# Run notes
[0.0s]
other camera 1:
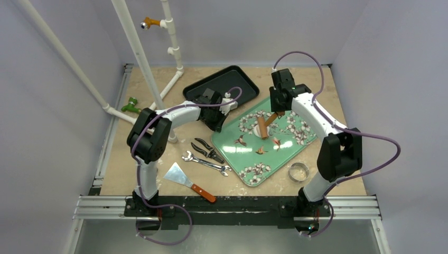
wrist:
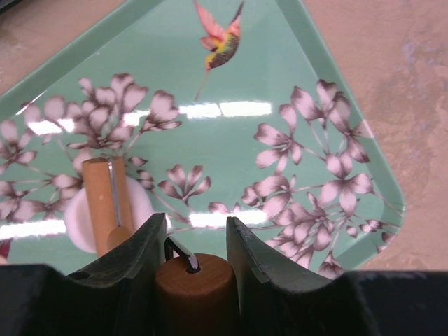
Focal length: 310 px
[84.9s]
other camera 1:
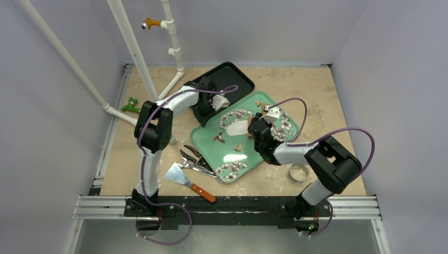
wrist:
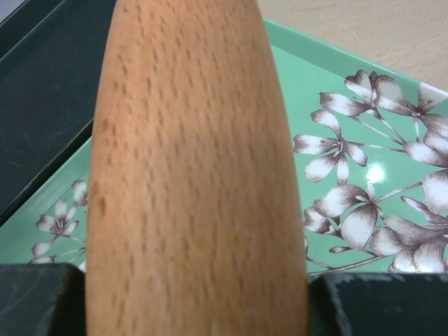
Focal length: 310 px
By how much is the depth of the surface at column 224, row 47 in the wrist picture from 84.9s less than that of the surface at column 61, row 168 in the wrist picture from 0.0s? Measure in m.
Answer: 0.163
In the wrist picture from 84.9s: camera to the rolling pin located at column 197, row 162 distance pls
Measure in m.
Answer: 0.066
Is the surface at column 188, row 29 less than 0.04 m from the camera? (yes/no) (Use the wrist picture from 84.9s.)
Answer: No
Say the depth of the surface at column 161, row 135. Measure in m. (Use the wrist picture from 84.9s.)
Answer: 0.066
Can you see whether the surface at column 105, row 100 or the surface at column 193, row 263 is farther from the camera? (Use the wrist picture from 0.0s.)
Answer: surface at column 105, row 100
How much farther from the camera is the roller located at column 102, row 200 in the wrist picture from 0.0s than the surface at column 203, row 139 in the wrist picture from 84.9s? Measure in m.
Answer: 0.151
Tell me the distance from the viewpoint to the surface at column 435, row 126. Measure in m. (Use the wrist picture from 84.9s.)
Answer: 0.216
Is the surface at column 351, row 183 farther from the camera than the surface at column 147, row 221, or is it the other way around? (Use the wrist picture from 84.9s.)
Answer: surface at column 351, row 183
